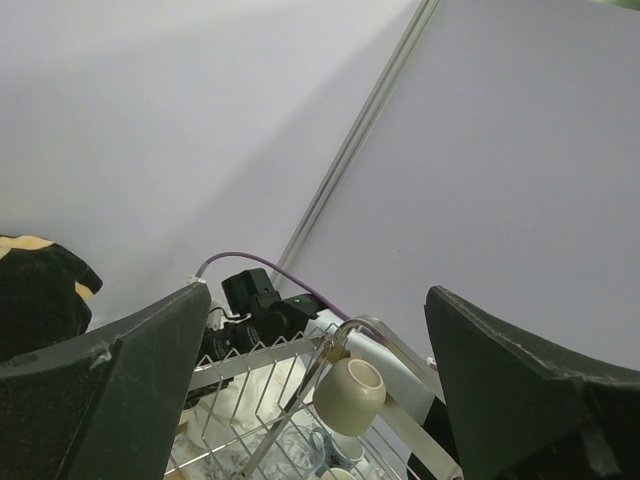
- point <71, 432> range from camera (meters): 0.070
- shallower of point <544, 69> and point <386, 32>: point <544, 69>
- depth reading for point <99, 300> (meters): 0.765
